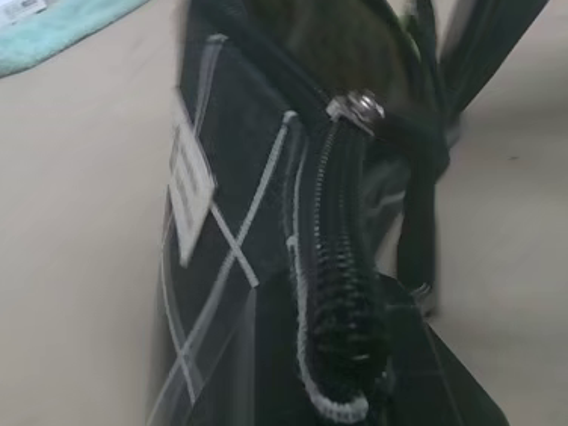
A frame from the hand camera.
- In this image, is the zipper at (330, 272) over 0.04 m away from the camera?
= Yes.
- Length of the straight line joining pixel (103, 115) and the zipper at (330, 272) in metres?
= 0.365
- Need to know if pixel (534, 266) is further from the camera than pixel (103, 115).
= No.
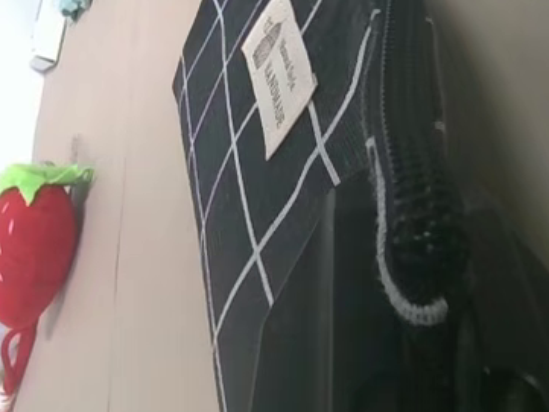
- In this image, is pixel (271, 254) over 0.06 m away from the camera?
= Yes.
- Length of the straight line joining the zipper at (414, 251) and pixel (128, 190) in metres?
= 0.293
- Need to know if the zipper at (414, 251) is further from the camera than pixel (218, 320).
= No.
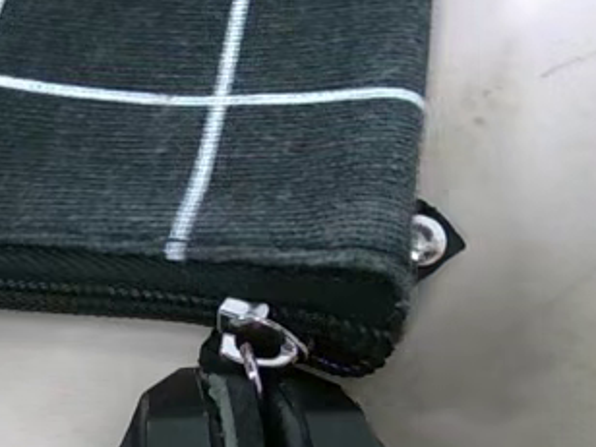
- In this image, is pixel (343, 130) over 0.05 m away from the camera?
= Yes.
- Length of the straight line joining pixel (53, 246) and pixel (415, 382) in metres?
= 0.051
